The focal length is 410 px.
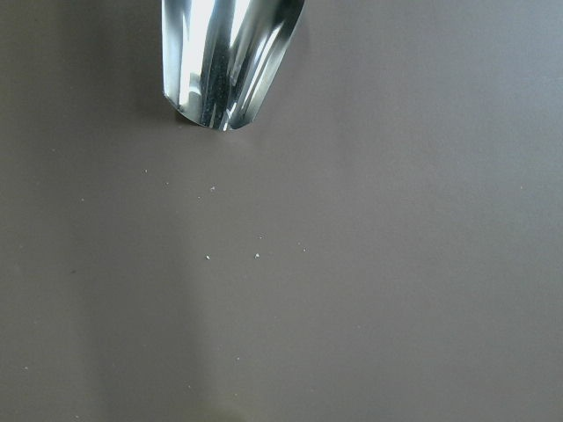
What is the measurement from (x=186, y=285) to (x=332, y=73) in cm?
20.4

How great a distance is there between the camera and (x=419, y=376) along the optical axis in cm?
34.2

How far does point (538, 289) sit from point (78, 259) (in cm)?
37.8

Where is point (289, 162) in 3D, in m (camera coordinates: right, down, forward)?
(0.006, -0.038, 0.322)

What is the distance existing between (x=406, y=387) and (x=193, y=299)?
19.4 cm

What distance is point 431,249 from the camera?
334 mm

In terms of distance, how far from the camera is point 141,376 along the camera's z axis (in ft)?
1.088

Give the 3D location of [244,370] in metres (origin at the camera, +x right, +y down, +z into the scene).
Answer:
(-0.032, 0.133, 0.335)

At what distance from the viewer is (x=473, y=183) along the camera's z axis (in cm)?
33.0

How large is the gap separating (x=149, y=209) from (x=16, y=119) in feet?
0.397

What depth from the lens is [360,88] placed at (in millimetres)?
320

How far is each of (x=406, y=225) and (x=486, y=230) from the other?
0.218 ft

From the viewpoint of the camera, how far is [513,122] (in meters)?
0.328

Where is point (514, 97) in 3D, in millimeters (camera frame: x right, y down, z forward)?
(186, -91, 326)

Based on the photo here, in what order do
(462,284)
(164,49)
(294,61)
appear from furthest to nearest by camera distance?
(462,284), (294,61), (164,49)

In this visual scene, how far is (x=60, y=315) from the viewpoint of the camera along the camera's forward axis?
324mm

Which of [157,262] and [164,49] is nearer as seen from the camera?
[164,49]

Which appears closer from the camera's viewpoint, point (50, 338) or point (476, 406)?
point (50, 338)

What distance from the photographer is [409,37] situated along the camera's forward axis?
1.044 feet

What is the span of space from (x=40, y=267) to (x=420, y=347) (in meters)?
0.315

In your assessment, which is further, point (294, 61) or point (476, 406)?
point (476, 406)

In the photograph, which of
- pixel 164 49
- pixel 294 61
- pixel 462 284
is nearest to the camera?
pixel 164 49

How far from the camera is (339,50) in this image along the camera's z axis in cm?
31.7
